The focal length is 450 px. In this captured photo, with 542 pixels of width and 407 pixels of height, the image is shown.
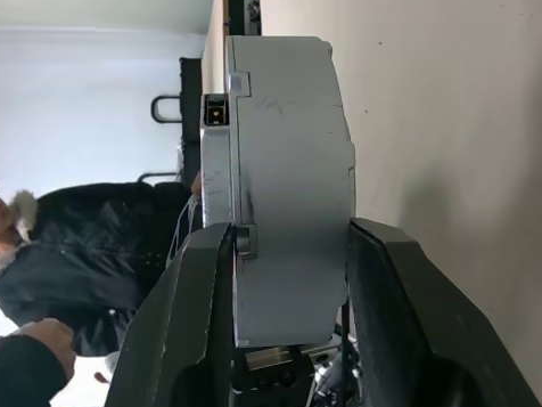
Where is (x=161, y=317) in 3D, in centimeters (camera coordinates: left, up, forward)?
(1.6, -1.7, 6.6)

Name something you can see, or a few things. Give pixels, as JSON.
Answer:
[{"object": "dark jacket", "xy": [93, 254]}]

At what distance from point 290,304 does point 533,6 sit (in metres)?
0.141

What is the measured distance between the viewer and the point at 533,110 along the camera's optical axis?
0.539ft

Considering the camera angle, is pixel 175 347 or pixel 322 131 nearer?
pixel 175 347

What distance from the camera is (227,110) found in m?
0.114

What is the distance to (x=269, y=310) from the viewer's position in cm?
10.7

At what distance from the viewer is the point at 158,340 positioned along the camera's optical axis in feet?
0.204

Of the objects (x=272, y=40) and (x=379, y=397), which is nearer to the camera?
(x=379, y=397)

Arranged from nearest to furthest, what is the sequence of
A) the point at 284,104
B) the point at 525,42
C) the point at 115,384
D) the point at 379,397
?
1. the point at 115,384
2. the point at 379,397
3. the point at 284,104
4. the point at 525,42

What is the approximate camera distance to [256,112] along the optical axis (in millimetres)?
101

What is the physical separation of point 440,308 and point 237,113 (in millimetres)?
57

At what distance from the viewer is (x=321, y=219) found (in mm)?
98

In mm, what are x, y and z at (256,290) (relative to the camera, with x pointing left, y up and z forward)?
(3, -20, 103)

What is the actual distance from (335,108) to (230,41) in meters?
0.035

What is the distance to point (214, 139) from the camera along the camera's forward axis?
106 millimetres

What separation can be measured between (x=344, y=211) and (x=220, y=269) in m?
0.035

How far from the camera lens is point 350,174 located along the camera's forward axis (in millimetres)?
98
